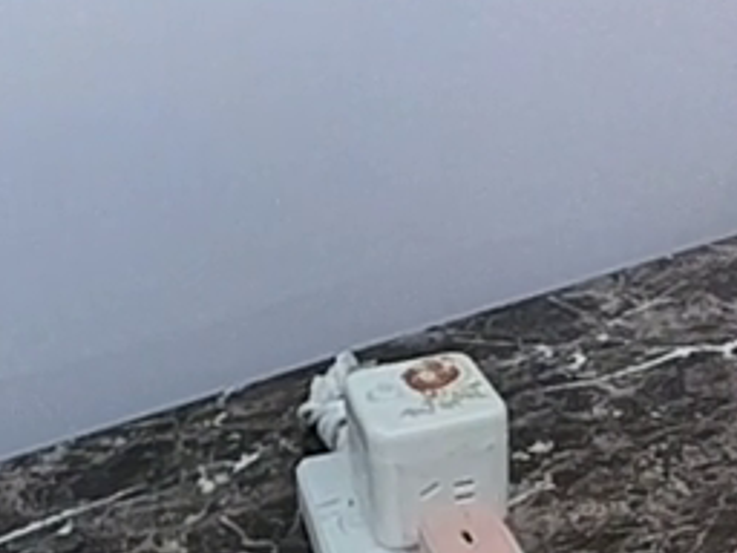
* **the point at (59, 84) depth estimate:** 0.541 m.
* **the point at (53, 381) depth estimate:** 0.584 m.
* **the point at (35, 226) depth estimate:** 0.556 m.
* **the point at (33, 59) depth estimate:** 0.530 m.
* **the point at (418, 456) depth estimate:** 0.370 m.
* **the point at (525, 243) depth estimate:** 0.737 m.
